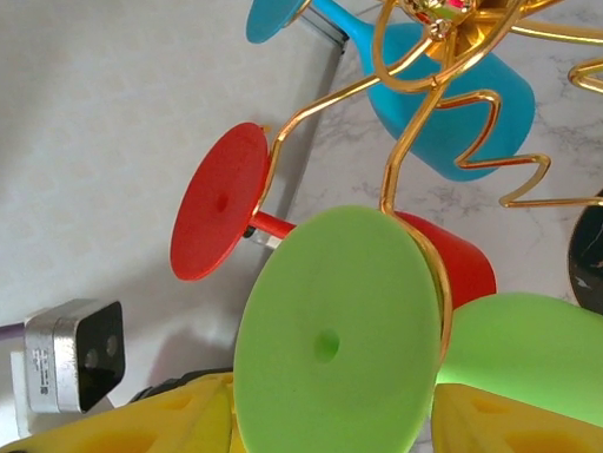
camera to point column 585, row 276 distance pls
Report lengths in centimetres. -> 34.0 centimetres, roughly.
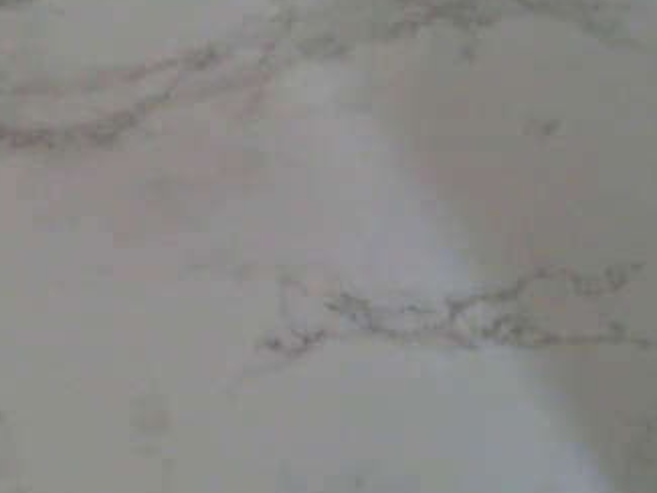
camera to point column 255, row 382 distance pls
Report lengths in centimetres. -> 18.2 centimetres, roughly.
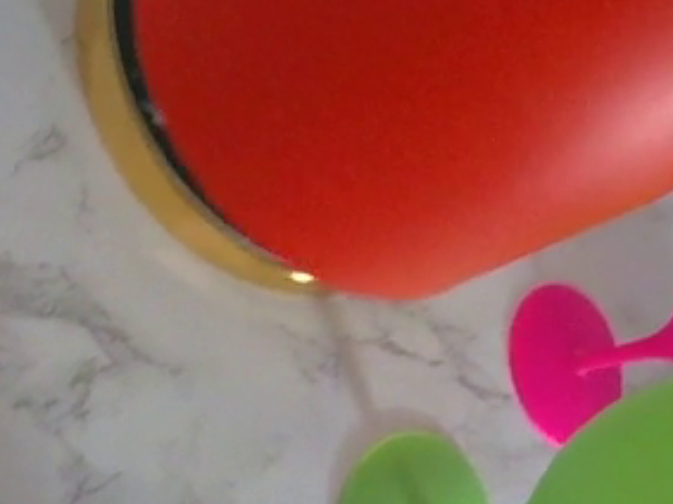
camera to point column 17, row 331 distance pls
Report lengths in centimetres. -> 26.7 centimetres, roughly.
